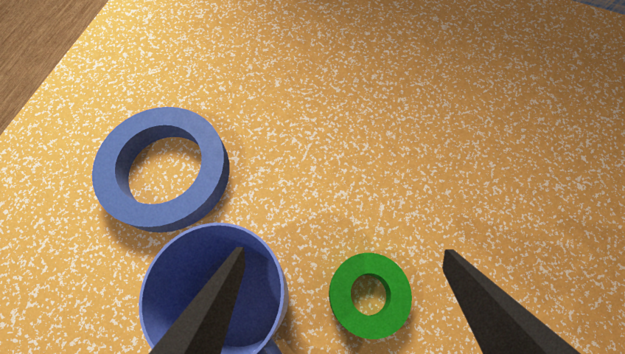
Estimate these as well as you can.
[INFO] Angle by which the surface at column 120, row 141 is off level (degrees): 1
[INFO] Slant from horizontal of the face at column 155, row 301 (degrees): 89
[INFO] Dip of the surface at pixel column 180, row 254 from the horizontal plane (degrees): 89
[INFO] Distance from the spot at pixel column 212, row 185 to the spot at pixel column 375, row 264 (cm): 15
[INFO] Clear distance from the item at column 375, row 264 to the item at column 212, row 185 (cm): 12
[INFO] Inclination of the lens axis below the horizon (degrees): 69
